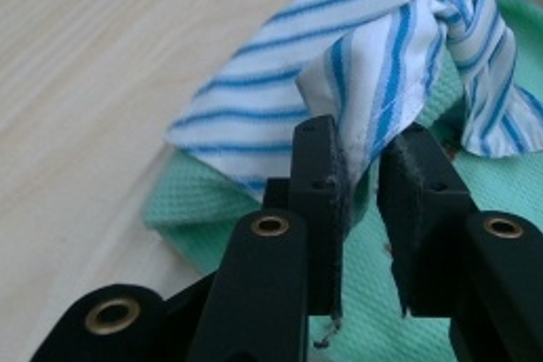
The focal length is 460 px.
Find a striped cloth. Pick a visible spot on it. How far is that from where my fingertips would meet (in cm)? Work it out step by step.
Where the fingertips would meet: at (356, 156), depth ≈ 11.4 cm
Striped cloth: at (342, 57), depth ≈ 9.8 cm
Ahead = object depth - fingertip depth = 9.8 - 11.4 = -1.6 cm
Right of the fingertips ≈ -0.4 cm
Down from the fingertips ≈ -2.2 cm
Straight-line distance = √(ahead² + right² + down²) = √((-1.6)² + (-0.4)² + (-2.2)²) = 2.7 cm
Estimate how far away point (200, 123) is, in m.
0.130
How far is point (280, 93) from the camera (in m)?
0.127
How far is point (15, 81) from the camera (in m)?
0.186
